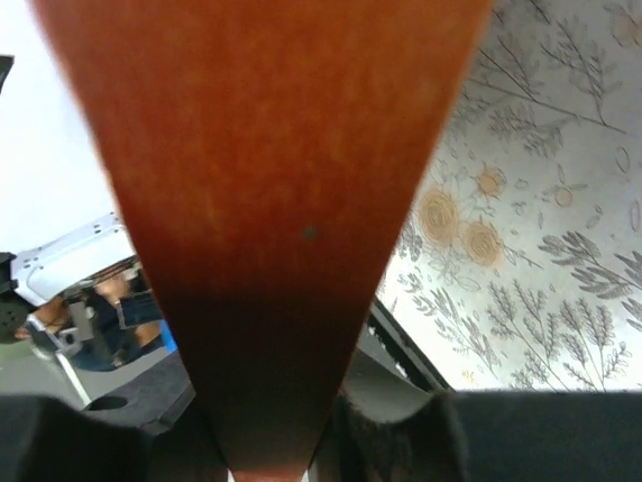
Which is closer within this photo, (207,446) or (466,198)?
(207,446)

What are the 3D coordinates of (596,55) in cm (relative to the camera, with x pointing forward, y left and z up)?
(22.2, -11.8, 8.0)

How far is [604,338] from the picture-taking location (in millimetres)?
246

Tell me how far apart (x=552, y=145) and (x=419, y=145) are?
232 mm

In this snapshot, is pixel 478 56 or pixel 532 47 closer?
pixel 532 47

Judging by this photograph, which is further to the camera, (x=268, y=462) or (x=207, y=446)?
(x=268, y=462)

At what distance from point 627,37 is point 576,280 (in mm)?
111

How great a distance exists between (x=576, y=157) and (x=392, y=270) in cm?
18.4

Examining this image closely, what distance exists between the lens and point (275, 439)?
0.10 m

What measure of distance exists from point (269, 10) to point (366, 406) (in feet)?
0.17

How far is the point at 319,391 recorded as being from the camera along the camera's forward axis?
0.08 metres

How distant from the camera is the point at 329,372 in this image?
0.07 metres

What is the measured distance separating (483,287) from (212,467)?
25.3cm

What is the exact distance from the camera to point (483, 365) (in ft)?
1.07

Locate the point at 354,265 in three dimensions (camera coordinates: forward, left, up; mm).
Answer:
(58, -4, -3)

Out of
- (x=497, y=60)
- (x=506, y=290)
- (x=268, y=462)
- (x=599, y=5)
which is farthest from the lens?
(x=506, y=290)

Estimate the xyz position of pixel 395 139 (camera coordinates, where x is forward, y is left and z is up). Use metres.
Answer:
(0.046, -0.007, 0.009)

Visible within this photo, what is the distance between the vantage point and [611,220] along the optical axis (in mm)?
233

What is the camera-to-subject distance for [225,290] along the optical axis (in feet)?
0.20

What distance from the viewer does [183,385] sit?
7.9cm

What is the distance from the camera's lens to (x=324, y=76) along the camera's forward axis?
0.135 feet

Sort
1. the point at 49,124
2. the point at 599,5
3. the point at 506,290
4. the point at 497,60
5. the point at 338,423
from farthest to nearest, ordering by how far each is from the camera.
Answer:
the point at 49,124 → the point at 506,290 → the point at 497,60 → the point at 599,5 → the point at 338,423
